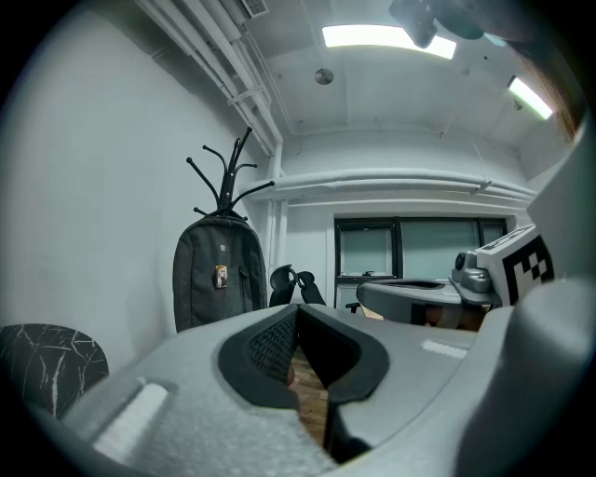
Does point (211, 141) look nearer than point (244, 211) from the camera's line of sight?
Yes

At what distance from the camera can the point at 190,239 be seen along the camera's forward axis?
37.9 cm

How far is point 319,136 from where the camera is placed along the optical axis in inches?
74.64

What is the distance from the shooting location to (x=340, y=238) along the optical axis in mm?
2020

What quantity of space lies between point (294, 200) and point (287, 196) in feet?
0.904

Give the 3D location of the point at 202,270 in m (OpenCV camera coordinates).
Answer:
(-0.301, 0.107, 0.385)

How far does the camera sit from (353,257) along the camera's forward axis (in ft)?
6.532

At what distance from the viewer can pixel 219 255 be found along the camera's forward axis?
0.429 m

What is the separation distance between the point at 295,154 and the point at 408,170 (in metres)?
1.504

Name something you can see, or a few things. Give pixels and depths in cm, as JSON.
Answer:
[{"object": "backpack", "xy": [218, 275], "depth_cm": 39.5}]

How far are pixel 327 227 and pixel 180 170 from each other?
1698 millimetres

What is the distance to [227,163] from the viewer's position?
1.427m

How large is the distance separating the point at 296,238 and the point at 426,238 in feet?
6.312

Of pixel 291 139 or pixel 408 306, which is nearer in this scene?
pixel 408 306

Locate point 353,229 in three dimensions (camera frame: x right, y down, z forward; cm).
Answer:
(82.3, -10.3, 201.9)

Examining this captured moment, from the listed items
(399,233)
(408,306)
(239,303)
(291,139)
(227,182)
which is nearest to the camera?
(408,306)

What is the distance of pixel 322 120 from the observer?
1858 mm

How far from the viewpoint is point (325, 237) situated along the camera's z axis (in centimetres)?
180.7
